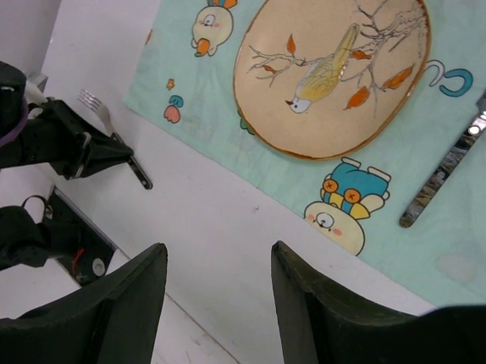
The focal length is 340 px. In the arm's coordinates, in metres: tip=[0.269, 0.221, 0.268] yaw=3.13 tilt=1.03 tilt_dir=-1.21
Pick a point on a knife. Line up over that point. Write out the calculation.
Knife: at (434, 186)
Where the gripper would land: (345, 230)
Offset right in the picture ≈ 0.085 m
Offset up in the picture ≈ 0.041 m
Picture right, in the arm's axes = (cos(yaw), sin(yaw)) = (cos(3.13), sin(3.13)) = (-1.000, 0.012)
Picture up, in the arm's axes = (-sin(yaw), cos(yaw)) = (-0.012, -1.000)
Move = offset right × picture right + offset up × picture up = 0.085 × (-1.000, 0.012) + 0.041 × (-0.012, -1.000) = (-0.085, -0.040) m
Goal = tip + move = (0.269, 0.221) + (-0.085, -0.040) = (0.184, 0.181) m
Length of the move = √((-0.085)² + (-0.040)²) = 0.094 m
Already lined up (within 0.02 m)? 0.094 ≥ 0.02, so no
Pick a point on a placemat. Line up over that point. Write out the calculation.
Placemat: at (444, 258)
Where the gripper would land: (345, 230)
Offset right in the picture ≈ 0.089 m
Offset up in the picture ≈ -0.026 m
Picture right, in the arm's axes = (cos(yaw), sin(yaw)) = (cos(3.13), sin(3.13)) = (-1.000, 0.012)
Picture up, in the arm's axes = (-sin(yaw), cos(yaw)) = (-0.012, -1.000)
Move = offset right × picture right + offset up × picture up = 0.089 × (-1.000, 0.012) + (-0.026) × (-0.012, -1.000) = (-0.089, 0.027) m
Goal = tip + move = (0.269, 0.221) + (-0.089, 0.027) = (0.180, 0.248) m
Length of the move = √((-0.089)² + 0.027²) = 0.093 m
Already lined up (within 0.02 m)? 0.093 ≥ 0.02, so no
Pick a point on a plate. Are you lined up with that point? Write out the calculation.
Plate: at (327, 69)
Where the gripper would land: (345, 230)
Offset right in the picture ≈ -0.009 m
Offset up in the picture ≈ 0.170 m
Picture right, in the arm's axes = (cos(yaw), sin(yaw)) = (cos(3.13), sin(3.13)) = (-1.000, 0.012)
Picture up, in the arm's axes = (-sin(yaw), cos(yaw)) = (-0.012, -1.000)
Move = offset right × picture right + offset up × picture up = -0.009 × (-1.000, 0.012) + 0.170 × (-0.012, -1.000) = (0.007, -0.170) m
Goal = tip + move = (0.269, 0.221) + (0.007, -0.170) = (0.276, 0.051) m
Length of the move = √(0.007² + (-0.170)²) = 0.170 m
Lined up (within 0.02 m)? 0.170 ≥ 0.02, so no
